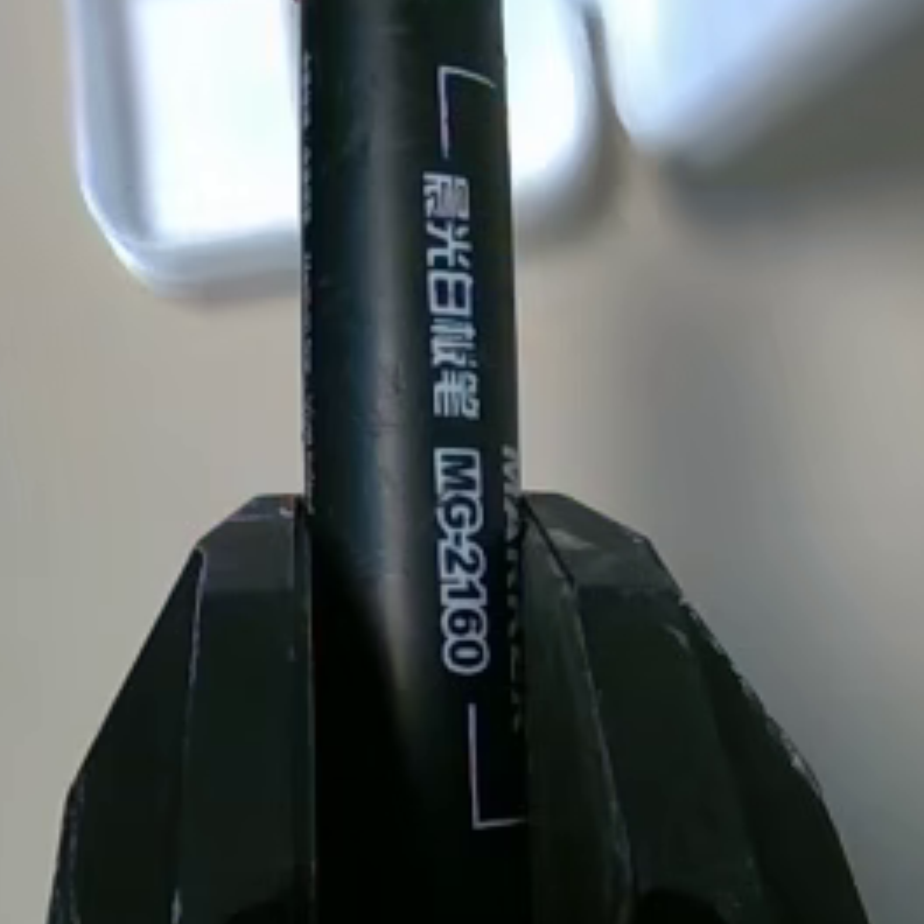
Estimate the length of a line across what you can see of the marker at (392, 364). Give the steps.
Physical span ≈ 1.7 cm
Edge pixels: (307, 367), (513, 360)
Span in the image = √((513 − 307)² + (367 − 360)²) = 206 px
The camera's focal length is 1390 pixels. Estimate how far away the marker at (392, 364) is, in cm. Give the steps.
Distance from the camera = focal length × physical span ÷ span in the image = 1390 × 1.7 ÷ 206 = 11.5 cm
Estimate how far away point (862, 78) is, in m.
0.232
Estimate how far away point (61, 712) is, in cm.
23.8
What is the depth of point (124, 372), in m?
0.246
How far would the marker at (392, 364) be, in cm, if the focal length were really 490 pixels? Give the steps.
Distance from the camera = focal length × physical span ÷ span in the image = 490 × 1.7 ÷ 206 = 4.0 cm
